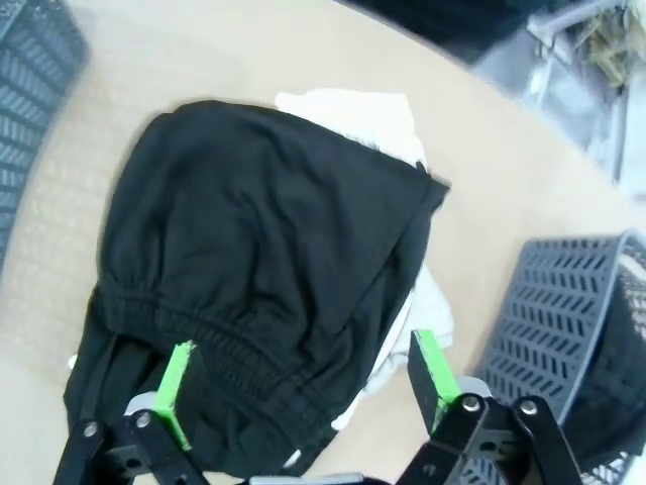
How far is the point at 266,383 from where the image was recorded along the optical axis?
0.21 m

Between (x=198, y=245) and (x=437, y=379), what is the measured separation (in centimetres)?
15.8

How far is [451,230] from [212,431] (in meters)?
0.26

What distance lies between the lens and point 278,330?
0.681 ft

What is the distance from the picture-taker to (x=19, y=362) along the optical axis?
23.7 cm

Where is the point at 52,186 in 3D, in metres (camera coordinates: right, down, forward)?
(-0.221, -0.053, 0.239)

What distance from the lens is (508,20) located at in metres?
0.34

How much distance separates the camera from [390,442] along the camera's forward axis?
0.32 metres

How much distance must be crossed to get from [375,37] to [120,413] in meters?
0.37

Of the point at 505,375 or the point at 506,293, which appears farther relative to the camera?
the point at 506,293

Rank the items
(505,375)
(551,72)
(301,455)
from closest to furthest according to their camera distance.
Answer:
(301,455), (505,375), (551,72)

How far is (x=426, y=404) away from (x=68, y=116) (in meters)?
0.32

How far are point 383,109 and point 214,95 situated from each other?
0.14 meters

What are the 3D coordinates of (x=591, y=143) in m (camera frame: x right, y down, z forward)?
(1.355, -0.542, 1.434)

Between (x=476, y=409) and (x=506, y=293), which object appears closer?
(x=476, y=409)

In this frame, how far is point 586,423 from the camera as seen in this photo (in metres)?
0.23

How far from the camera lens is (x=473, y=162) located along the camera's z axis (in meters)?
0.32

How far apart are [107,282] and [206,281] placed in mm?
74

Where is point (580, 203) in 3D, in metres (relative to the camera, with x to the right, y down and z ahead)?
(0.303, -0.057, 0.354)

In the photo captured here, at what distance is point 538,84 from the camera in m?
1.23

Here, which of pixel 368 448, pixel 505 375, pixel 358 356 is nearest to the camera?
pixel 358 356

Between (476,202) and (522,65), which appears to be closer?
(476,202)

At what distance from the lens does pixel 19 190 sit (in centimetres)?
22.5
